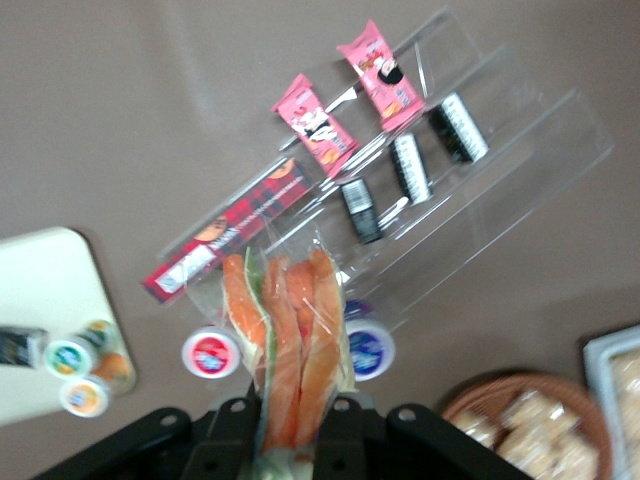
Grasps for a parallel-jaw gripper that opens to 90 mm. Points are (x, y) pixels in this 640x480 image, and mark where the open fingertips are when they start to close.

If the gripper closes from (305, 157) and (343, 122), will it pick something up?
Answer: Yes

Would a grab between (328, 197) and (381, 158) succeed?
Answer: No

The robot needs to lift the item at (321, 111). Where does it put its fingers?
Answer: [[295, 145], [335, 111]]

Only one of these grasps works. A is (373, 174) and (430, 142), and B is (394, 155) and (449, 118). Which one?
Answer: A

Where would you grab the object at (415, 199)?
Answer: [[383, 176], [427, 161]]

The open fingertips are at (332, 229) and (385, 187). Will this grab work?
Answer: Yes

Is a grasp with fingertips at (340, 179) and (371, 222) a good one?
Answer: No

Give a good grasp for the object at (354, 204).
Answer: [[337, 216], [379, 200]]

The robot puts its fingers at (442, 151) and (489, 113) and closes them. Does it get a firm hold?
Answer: No

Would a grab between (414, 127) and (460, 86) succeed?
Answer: Yes

